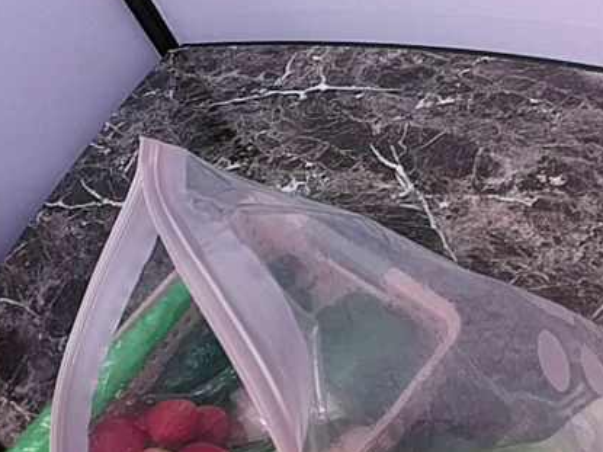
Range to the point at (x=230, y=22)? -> 74.9 cm
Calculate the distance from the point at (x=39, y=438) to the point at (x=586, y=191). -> 45.9 cm
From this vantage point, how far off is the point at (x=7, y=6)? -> 60.5 cm
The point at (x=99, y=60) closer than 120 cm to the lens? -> yes
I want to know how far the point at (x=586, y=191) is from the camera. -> 39.4 cm
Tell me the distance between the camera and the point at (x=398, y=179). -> 47.4 cm
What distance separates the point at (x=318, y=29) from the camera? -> 67.7 cm
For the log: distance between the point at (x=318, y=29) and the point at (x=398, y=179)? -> 31.9 cm
